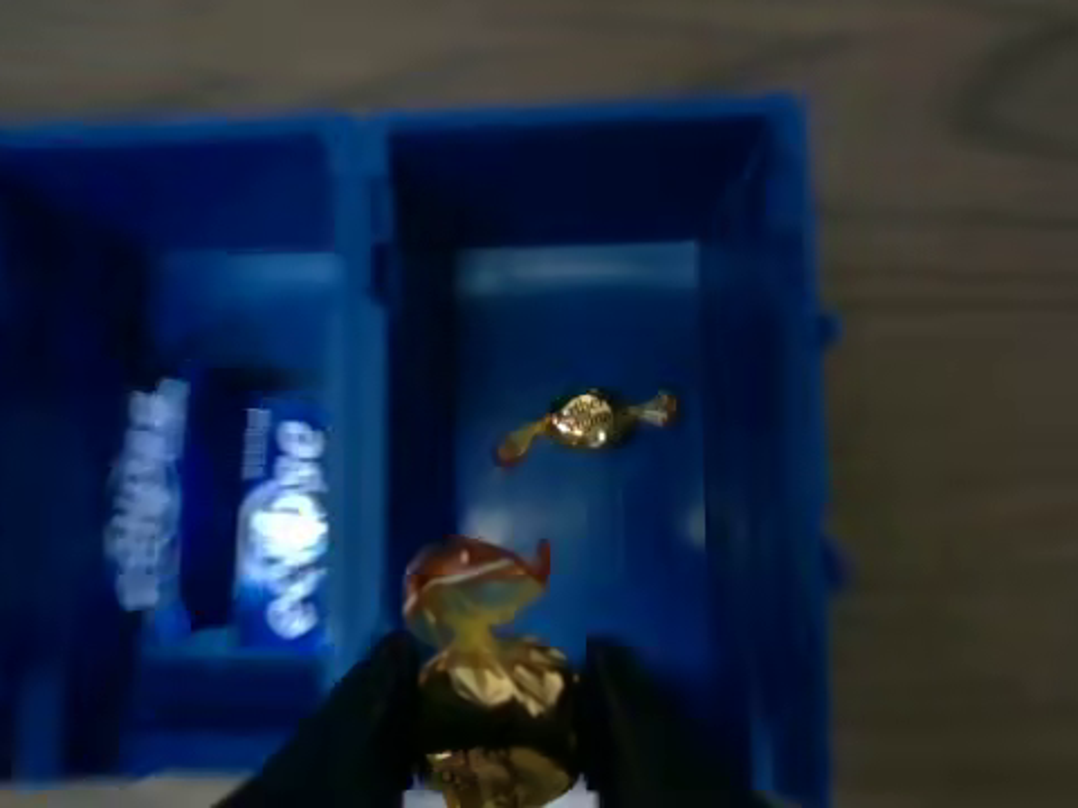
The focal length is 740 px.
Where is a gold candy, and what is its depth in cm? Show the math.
Location: (587, 423)
Endpoints: (506, 436), (676, 404)
Apparent span = sqrt((676 - 506)**2 + (436 - 404)**2) = 173 px
True span ~ 6.4 cm
Depth = focal length * true span / apparent span = 740 * 6.4 / 173 = 27.4 cm
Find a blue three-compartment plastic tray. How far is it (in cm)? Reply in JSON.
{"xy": [477, 261], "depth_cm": 28.5}
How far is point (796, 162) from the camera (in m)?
0.20
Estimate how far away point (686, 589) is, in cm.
26.6
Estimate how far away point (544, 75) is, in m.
0.29
